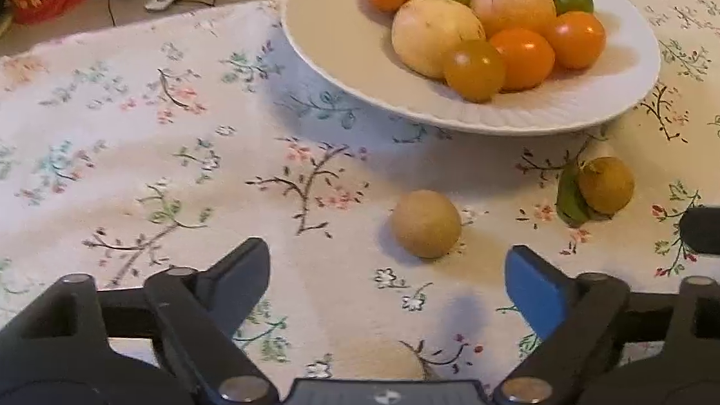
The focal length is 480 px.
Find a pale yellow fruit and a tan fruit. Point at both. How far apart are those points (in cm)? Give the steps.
Pale yellow fruit: pixel (427, 28), depth ≈ 24.0 cm
Tan fruit: pixel (517, 4), depth ≈ 25.2 cm
Offset in the image plane ≈ 5.4 cm
Depth offset = 25.2 - 24.0 = 1.2 cm
Total distance = √(offset in the image plane² + depth offset²) = √(5.4² + 1.2²) = 5.5 cm
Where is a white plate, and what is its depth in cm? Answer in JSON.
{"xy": [334, 30], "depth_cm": 25.4}
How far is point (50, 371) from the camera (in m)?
0.05
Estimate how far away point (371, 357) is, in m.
0.16
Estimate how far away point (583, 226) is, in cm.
20.3
